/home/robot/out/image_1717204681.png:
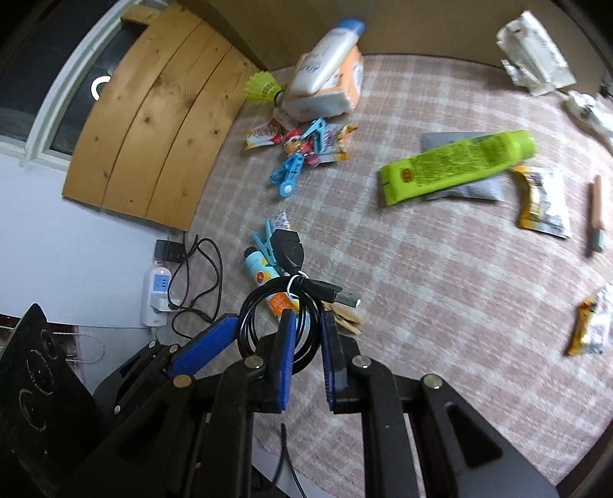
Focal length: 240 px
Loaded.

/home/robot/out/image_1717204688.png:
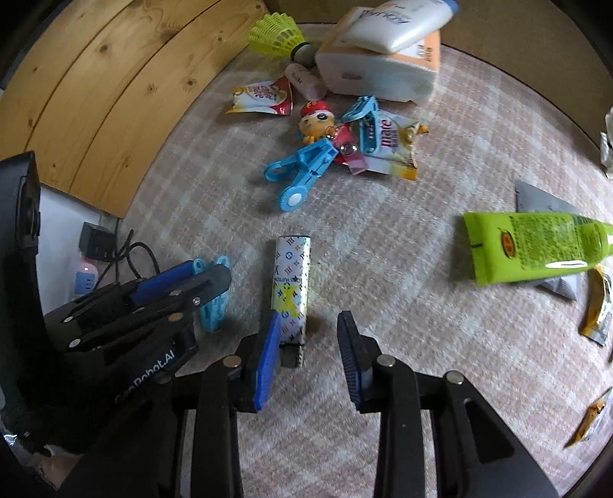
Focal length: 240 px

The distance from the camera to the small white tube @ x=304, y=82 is 153 millimetres.
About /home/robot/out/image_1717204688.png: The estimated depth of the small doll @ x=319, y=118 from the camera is 138 millimetres.
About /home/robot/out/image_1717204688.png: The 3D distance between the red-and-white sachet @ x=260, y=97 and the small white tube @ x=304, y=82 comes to 41 millimetres.
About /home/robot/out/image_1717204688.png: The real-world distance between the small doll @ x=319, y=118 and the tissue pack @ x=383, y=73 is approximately 56 millimetres.
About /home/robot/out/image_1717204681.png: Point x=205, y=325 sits 330 millimetres from the camera.
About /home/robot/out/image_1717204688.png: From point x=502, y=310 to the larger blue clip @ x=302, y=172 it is 152 millimetres.
